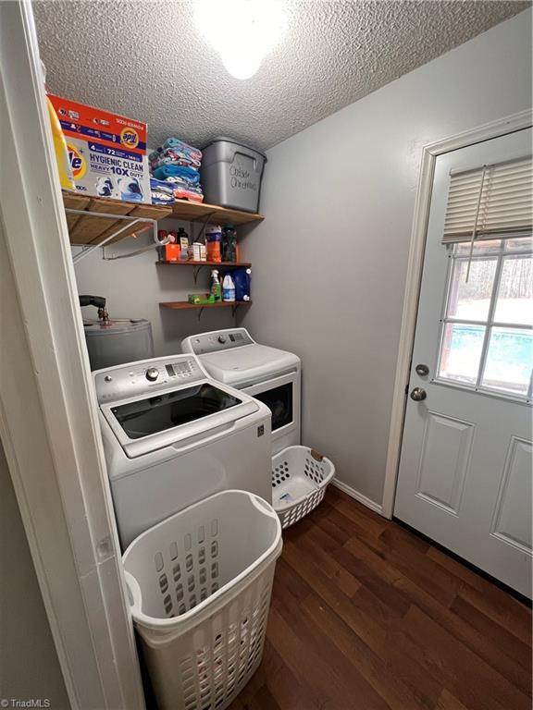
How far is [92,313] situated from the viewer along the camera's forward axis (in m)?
1.88

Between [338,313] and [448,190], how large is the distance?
801 millimetres

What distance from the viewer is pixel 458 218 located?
1.27 metres

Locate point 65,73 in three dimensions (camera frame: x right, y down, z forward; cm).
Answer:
(-89, -125, 125)

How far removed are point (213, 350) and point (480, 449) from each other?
166 centimetres

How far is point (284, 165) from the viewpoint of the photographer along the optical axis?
1.92 metres

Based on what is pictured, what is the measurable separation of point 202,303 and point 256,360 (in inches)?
24.9

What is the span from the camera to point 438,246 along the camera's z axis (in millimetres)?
1349

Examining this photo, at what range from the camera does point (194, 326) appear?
238 centimetres

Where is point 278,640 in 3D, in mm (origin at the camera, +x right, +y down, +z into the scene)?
(48, 1195, 1180)

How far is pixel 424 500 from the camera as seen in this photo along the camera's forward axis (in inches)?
62.3

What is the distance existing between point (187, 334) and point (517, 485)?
2218 mm

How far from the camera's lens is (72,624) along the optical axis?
58cm

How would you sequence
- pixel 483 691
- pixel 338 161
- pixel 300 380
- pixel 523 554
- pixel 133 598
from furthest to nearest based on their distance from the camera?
1. pixel 300 380
2. pixel 338 161
3. pixel 523 554
4. pixel 483 691
5. pixel 133 598

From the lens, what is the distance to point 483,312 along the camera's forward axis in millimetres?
1268

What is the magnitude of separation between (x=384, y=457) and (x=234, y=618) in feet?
3.96

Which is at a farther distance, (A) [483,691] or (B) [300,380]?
(B) [300,380]

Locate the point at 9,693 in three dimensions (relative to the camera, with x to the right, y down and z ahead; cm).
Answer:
(-50, 66, 55)

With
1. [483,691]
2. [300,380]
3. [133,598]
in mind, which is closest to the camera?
[133,598]

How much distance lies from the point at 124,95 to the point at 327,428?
223 cm

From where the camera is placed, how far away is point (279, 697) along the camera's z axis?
3.32 ft

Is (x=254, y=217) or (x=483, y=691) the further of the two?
(x=254, y=217)

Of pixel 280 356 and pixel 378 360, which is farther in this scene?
pixel 280 356
